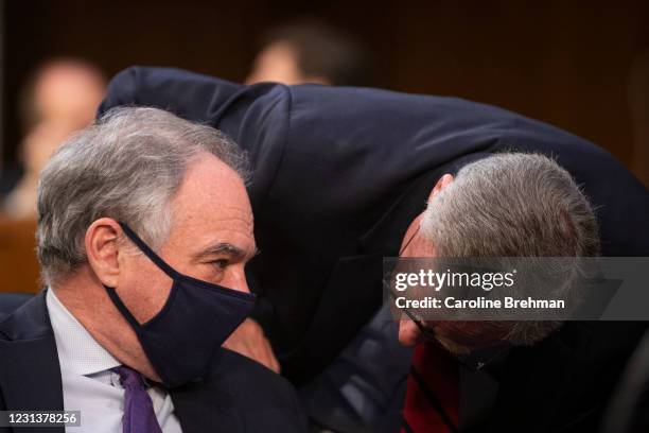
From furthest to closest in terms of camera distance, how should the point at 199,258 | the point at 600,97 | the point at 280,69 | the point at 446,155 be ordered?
the point at 600,97 > the point at 280,69 > the point at 446,155 > the point at 199,258

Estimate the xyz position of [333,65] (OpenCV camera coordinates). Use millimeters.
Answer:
(32, -544, 7039)

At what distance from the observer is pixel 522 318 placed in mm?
3996

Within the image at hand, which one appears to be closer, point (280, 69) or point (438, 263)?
point (438, 263)

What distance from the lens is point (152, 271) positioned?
12.2 feet

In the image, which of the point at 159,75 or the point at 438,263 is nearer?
the point at 438,263

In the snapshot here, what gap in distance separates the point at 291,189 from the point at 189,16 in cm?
799

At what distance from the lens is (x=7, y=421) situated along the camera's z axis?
342cm

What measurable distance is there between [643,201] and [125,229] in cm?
139

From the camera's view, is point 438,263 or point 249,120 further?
point 249,120

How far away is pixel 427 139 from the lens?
4.60 metres

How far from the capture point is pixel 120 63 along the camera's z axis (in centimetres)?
1259

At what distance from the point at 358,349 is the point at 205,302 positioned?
3.96 feet

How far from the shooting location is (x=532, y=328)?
4.06m

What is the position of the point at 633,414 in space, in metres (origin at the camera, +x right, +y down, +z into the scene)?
(0.62, 0.40, 3.94)

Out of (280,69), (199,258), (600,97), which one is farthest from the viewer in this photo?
(600,97)

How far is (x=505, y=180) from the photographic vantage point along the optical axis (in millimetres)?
3893

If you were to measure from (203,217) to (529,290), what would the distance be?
67 cm

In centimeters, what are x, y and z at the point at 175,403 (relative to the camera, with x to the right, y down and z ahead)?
(-30, 38, 398)

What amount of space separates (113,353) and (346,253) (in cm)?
102

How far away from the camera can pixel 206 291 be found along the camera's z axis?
375 cm

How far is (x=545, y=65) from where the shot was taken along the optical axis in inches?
407

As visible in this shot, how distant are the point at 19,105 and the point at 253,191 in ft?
26.9
